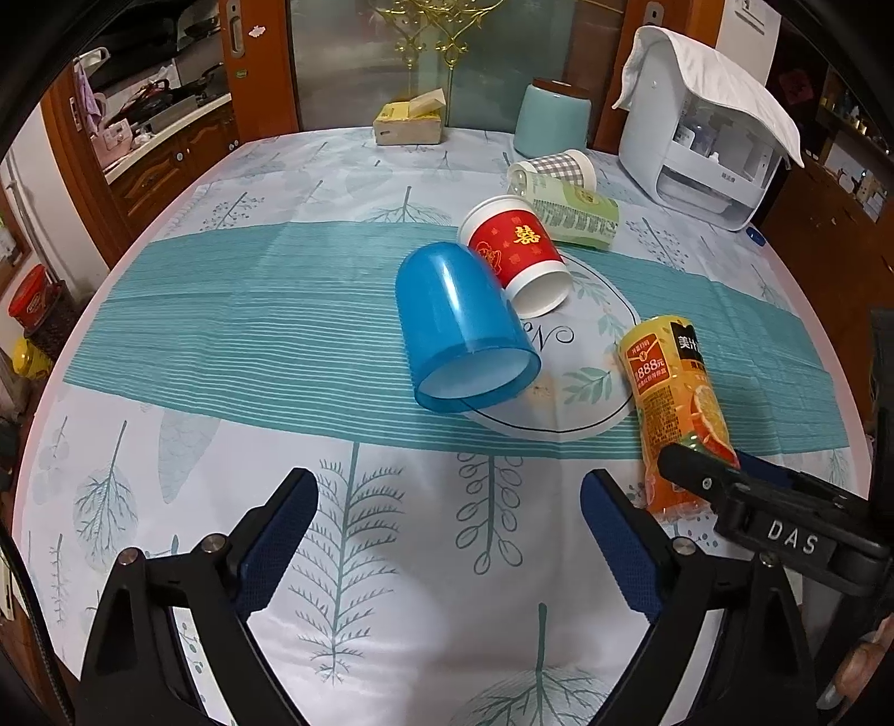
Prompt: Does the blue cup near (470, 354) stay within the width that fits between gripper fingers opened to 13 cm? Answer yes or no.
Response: Yes.

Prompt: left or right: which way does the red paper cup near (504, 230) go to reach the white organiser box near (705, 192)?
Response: Right.

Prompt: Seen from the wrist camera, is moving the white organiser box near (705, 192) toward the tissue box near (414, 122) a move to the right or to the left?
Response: Left.

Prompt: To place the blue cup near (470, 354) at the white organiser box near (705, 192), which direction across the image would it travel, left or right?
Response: Right.

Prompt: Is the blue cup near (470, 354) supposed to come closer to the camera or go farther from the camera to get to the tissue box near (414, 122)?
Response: Farther.

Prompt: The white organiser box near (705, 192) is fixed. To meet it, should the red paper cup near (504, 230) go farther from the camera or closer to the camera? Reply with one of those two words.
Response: Farther.

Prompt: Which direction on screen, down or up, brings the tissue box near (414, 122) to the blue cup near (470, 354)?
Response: Down.

